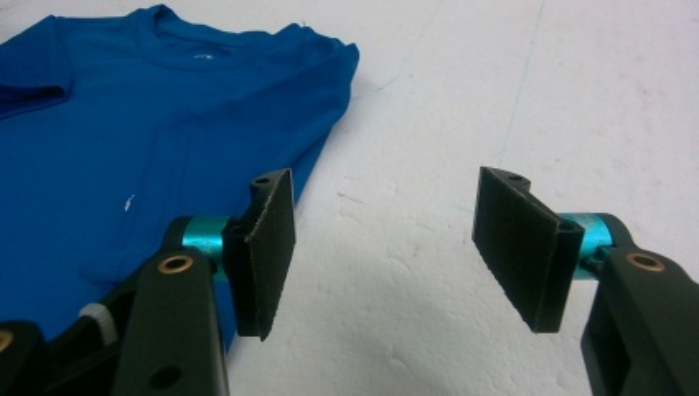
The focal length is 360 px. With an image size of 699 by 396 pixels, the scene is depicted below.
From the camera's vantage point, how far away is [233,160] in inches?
7.33

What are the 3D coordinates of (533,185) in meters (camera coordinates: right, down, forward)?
(0.084, -0.005, 0.164)

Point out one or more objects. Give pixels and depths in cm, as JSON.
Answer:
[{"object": "shirt", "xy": [149, 141], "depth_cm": 20.5}]

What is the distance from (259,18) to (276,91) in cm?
12.2

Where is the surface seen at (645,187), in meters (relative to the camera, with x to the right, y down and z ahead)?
(0.132, -0.005, 0.158)

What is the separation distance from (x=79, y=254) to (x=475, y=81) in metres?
0.225

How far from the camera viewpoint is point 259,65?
0.235 metres

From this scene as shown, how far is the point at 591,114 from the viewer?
0.188 m

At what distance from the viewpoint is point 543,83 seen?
0.679 ft

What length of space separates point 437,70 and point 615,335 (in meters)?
0.193

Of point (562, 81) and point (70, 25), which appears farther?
point (70, 25)

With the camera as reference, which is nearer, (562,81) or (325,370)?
(325,370)

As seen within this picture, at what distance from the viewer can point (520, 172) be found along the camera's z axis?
16.9 centimetres

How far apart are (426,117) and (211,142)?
0.119m

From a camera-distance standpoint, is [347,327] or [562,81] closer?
[347,327]

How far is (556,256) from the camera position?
0.231 ft

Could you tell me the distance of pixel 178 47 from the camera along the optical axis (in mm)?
265

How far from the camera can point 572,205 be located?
0.155m
